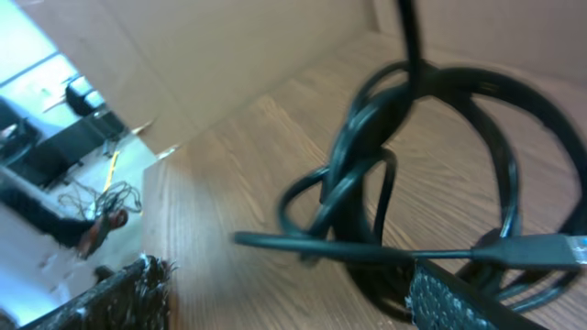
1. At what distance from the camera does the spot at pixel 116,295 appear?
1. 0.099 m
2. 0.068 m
2
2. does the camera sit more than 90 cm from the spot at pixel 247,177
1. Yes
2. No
2
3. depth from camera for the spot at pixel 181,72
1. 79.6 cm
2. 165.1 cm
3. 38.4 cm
1
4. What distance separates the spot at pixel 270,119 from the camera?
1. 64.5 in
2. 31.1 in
2
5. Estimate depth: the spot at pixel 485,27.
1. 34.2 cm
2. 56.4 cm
2
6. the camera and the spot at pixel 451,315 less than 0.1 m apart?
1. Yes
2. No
1
